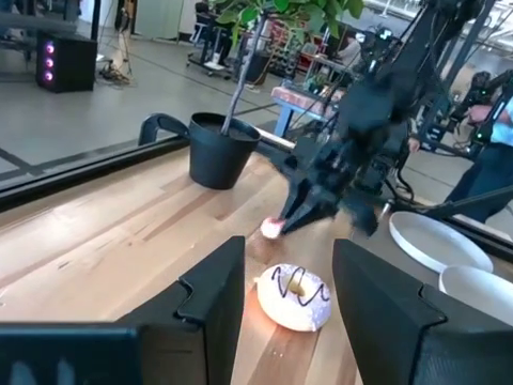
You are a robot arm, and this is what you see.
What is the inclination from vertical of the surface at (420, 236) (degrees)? 89
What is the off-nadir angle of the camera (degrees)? 66
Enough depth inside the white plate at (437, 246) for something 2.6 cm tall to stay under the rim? no
